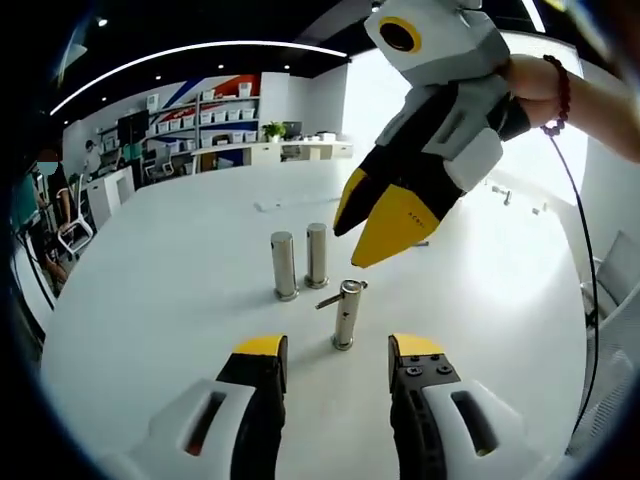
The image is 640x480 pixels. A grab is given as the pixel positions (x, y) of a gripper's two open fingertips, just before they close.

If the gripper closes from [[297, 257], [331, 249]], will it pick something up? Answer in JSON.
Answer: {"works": true}

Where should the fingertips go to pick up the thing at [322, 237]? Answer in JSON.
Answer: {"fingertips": [[295, 254], [337, 255]]}

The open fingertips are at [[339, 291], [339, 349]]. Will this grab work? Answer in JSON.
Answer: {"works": true}

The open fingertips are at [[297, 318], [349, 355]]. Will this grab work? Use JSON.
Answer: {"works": false, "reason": "slips"}

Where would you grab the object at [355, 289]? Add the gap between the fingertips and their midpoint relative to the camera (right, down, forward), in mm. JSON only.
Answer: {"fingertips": [[316, 300], [369, 327]], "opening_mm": 45, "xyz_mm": [7, 51, 147]}

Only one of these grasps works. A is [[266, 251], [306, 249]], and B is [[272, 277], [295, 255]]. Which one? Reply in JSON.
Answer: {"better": "B", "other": "slips"}

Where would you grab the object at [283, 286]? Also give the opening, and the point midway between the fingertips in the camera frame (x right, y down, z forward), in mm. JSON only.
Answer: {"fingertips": [[261, 267], [305, 264]], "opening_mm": 41, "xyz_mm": [-45, 21, 190]}

